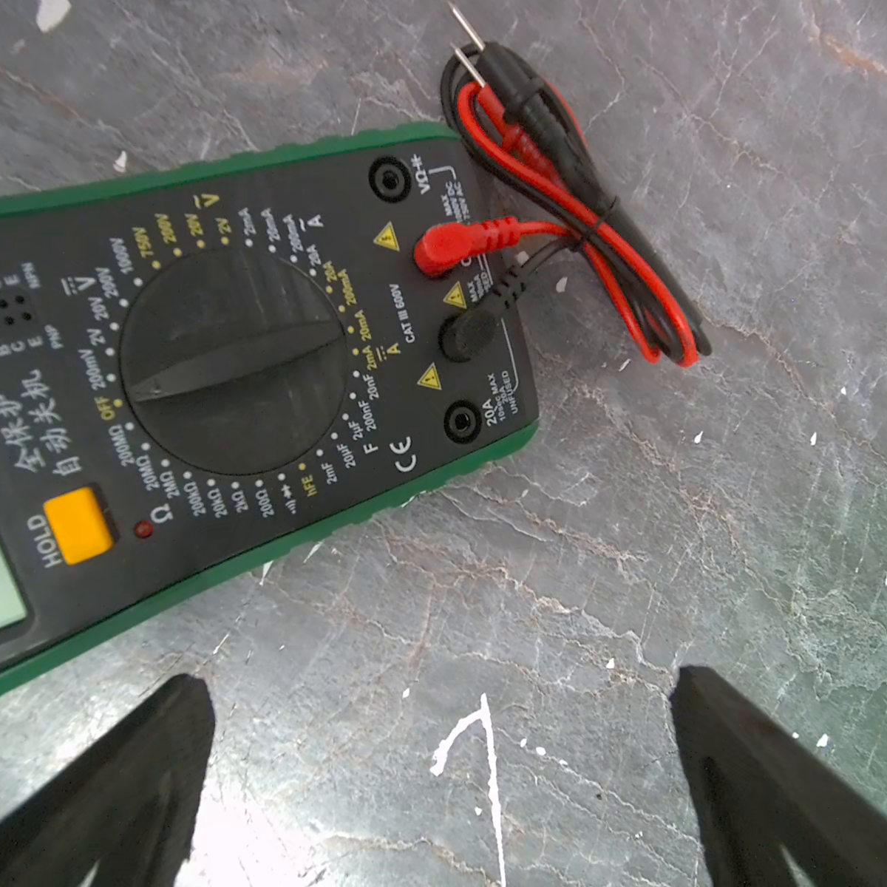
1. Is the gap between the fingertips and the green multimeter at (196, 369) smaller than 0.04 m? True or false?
False
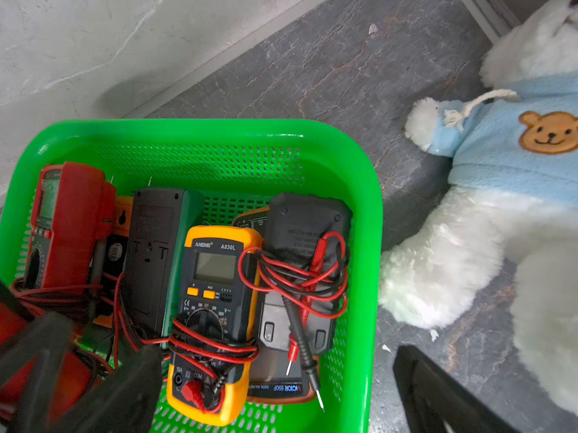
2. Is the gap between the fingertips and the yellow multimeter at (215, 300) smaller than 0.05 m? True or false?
False
